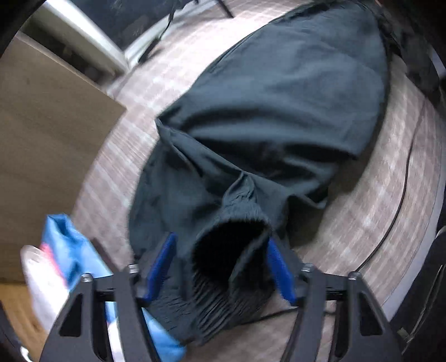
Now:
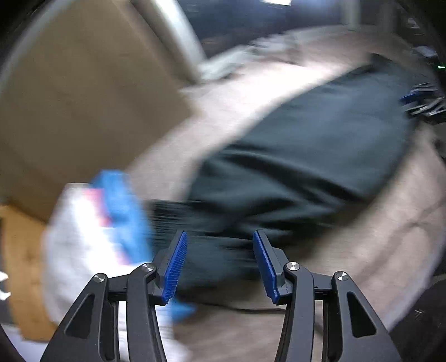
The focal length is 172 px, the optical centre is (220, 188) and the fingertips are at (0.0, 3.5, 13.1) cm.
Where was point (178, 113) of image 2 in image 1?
[111, 115]
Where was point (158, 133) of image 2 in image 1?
[95, 147]
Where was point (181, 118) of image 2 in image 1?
[115, 119]
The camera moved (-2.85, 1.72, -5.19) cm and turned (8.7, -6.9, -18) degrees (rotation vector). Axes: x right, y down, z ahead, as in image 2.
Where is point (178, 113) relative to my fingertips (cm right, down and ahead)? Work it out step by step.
In image 1: (111, 115)
Lens distortion: too large to triangulate
Depth ≈ 29.3 cm
Right of the camera ≈ -7.9 cm
Down from the camera ≈ -14.0 cm
From the fingertips = (right, down, depth) − fingertips = (-7.9, -14.0, 29.3) − (0.0, 3.5, 13.1) = (-7.9, -17.5, 16.2) cm
Between the fingers? no
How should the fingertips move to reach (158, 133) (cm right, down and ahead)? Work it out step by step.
In image 1: (95, 147)
Lens distortion: too large to triangulate
Depth ≈ 30.6 cm
Right of the camera ≈ -12.0 cm
Down from the camera ≈ -10.6 cm
From the fingertips = (right, down, depth) − fingertips = (-12.0, -10.6, 30.6) − (0.0, 3.5, 13.1) = (-12.0, -14.1, 17.5) cm
Between the fingers? no
